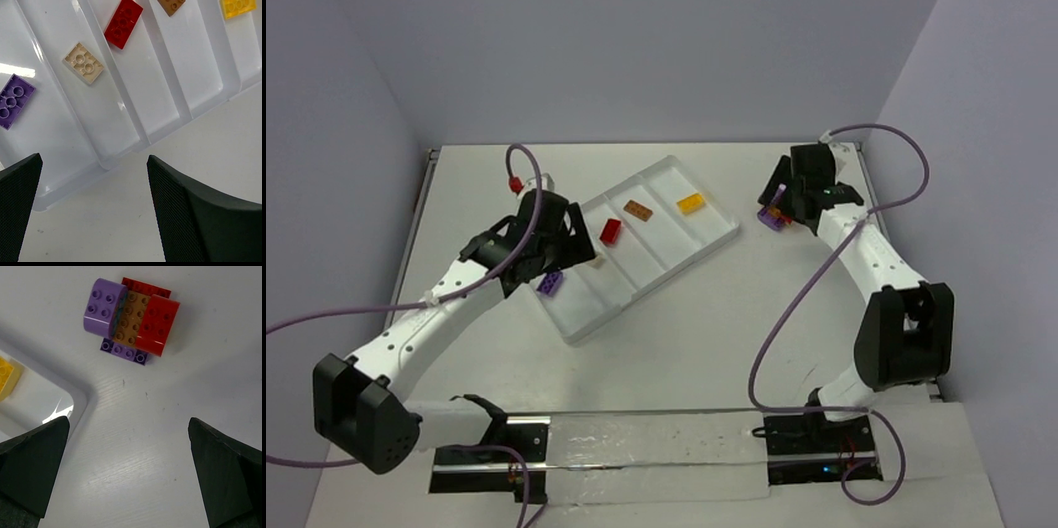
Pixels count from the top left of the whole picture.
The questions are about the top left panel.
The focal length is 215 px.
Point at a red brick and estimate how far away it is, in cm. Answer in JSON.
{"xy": [124, 23], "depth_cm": 28.9}
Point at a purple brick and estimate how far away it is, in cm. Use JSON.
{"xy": [10, 101], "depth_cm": 26.9}
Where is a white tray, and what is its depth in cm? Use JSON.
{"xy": [64, 141], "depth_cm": 31.0}
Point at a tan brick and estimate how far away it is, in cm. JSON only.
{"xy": [84, 64], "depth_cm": 28.2}
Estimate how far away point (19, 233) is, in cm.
11.3
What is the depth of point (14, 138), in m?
0.290
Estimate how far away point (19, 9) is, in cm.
26.8
